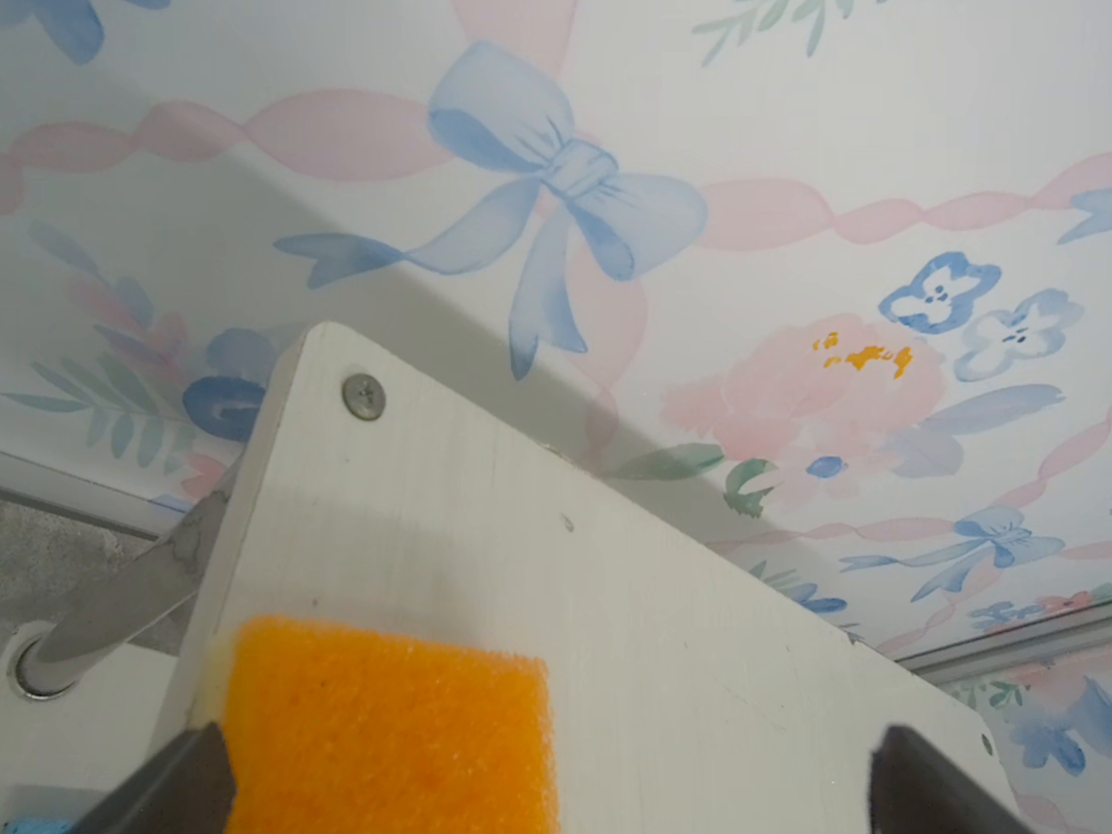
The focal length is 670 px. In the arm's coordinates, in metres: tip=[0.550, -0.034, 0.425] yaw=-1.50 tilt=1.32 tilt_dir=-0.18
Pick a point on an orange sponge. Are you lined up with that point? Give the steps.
Orange sponge: pixel (394, 791)
Where the gripper would land if lowered vertically: (378, 821)
Error right in the image: about 0.002 m
Error up in the image: about 0.005 m
Image right, in the arm's axes = (cos(yaw), sin(yaw)) = (cos(-1.50), sin(-1.50)) = (0.071, -0.997)
Image up, in the arm's axes = (-sin(yaw), cos(yaw)) = (0.997, 0.071)
Move = error right * image right + error up * image up = 0.002 * (0.071, -0.997) + 0.005 * (0.997, 0.071) = (0.005, -0.002) m
Goal = tip + move = (0.550, -0.034) + (0.005, -0.002) = (0.555, -0.036) m
Distance to move = sqrt(0.005^2 + (-0.002)^2) = 0.005 m
Lined up (within 0.02 m)? 0.005 < 0.02, so yes
